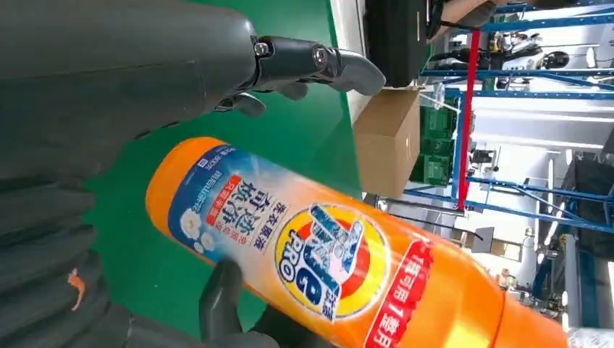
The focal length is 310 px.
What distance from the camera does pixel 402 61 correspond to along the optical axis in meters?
0.77

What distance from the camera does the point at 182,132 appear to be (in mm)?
364

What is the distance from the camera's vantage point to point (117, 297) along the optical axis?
31.8cm

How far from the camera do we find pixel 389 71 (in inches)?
31.02
